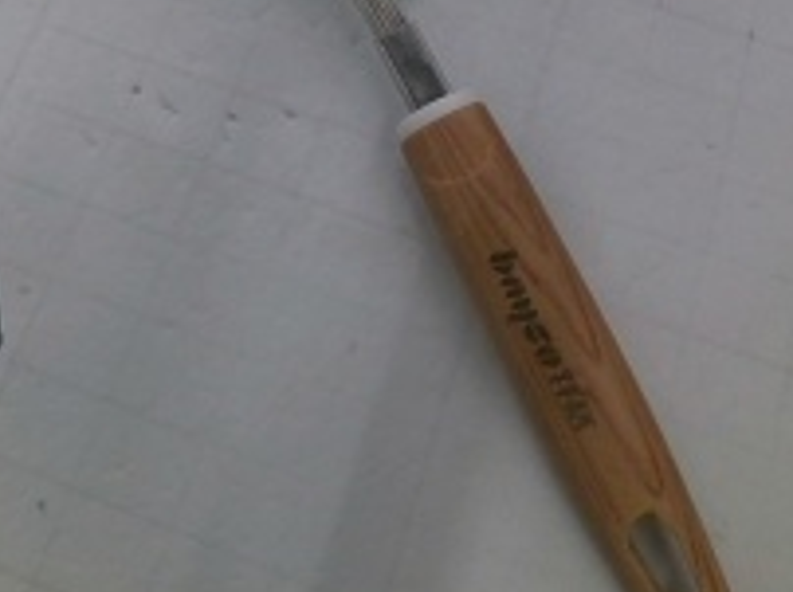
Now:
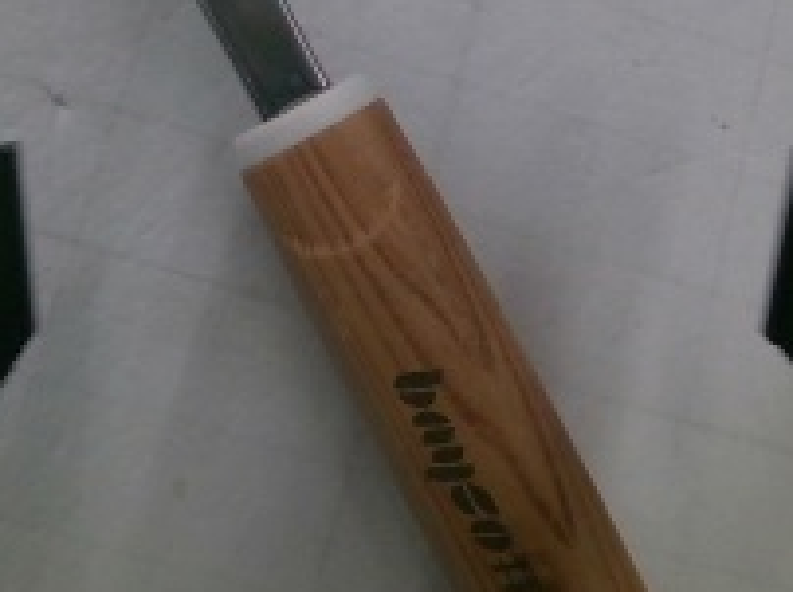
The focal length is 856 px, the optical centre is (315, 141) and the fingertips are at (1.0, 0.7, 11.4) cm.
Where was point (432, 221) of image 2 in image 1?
[512, 168]
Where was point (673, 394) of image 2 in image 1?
[679, 316]
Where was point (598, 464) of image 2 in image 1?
[624, 342]
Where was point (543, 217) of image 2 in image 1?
[589, 197]
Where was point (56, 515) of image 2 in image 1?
[278, 357]
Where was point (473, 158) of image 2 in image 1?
[541, 158]
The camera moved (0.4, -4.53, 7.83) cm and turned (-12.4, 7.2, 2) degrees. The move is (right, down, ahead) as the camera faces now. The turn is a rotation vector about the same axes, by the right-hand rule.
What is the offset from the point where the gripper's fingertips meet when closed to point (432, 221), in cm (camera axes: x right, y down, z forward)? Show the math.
Same point in image 1: (512, 168)
Lens distortion: small
With the camera's turn undone = (512, 168) rotated by (12.4, -7.2, -2) degrees = (401, -23)
Shift in y = -23 − 221 = -244 px
Pixels from centre = -23 − 141 = -164 px
Depth = (focal length × move down − pixels from centre × move ahead) / shift = (856 × (-4.53) − (-164) × 7.83) / (-244) = (-3877.68 − (-1284.12)) / (-244) = -2593.56 / (-244) = 10.6 cm
Right of the camera = (x − centre x) × depth / focal length = (432 − 315) × 10.6 / 856 = 1.4 cm
Down from the camera = (y − centre y) × depth / focal length = (221 − 141) × 10.6 / 856 = 1.0 cm
From the fingertips = (right, down, depth) − fingertips = (1.4, 1.0, 10.6) − (1.0, 0.7, 11.4) = (0.4, 0.3, -0.8) cm
If I closed now, would that point be between the fingertips? yes
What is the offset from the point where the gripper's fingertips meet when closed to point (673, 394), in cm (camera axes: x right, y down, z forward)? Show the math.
Same point in image 1: (679, 316)
Lens distortion: small
With the camera's turn undone = (679, 316) rotated by (12.4, -7.2, -2) degrees = (555, 115)
Shift in y = 115 − 394 = -279 px
Pixels from centre = 115 − 141 = -26 px
Depth = (focal length × move down − pixels from centre × move ahead) / shift = (856 × (-4.53) − (-26) × 7.83) / (-279) = (-3877.68 − (-203.58)) / (-279) = -3674.1 / (-279) = 13.2 cm
Right of the camera = (x − centre x) × depth / focal length = (673 − 315) × 13.2 / 856 = 5.5 cm
Down from the camera = (y − centre y) × depth / focal length = (394 − 141) × 13.2 / 856 = 3.9 cm
From the fingertips = (right, down, depth) − fingertips = (5.5, 3.9, 13.2) − (1.0, 0.7, 11.4) = (4.5, 3.2, 1.8) cm
If I closed now, would that point be between the fingertips? no
